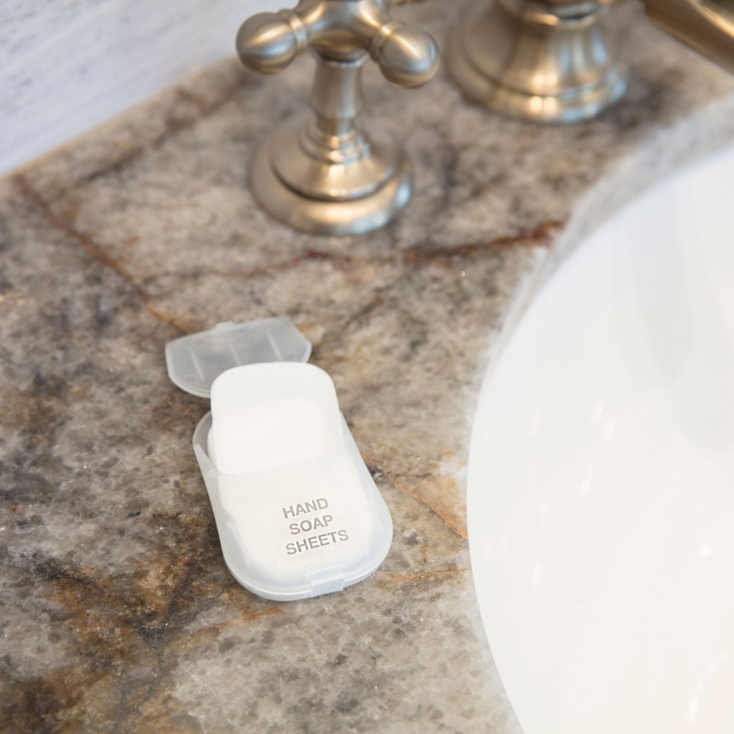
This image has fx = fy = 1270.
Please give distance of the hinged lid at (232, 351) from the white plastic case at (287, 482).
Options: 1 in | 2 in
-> 2 in
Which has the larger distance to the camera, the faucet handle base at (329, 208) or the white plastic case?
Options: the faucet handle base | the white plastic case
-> the faucet handle base
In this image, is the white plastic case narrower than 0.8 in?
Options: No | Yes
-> No
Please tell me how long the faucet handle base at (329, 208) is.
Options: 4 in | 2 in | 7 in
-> 2 in
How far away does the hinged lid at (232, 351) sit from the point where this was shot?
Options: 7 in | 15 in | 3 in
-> 15 in
